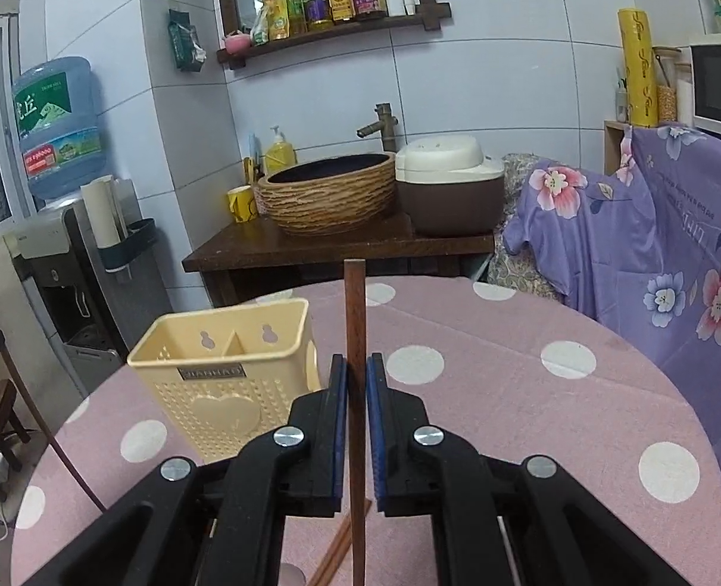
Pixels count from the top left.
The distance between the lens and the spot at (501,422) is 32.7 cm.
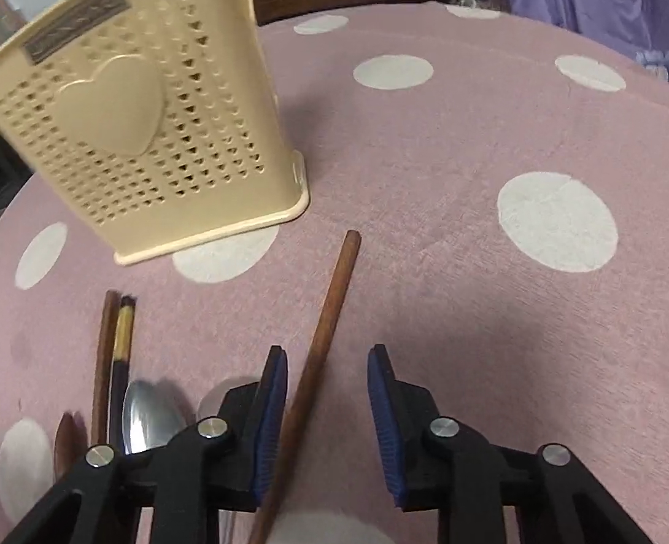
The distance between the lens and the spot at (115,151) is 15.1 cm.
